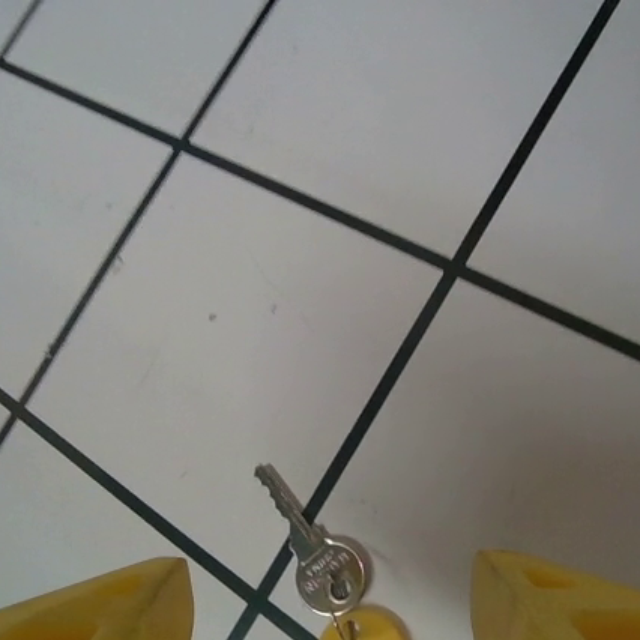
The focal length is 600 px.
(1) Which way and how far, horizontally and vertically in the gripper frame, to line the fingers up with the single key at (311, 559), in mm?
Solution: left 3 millimeters, then down 38 millimeters
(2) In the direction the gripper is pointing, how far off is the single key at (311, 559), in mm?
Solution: 44 millimeters
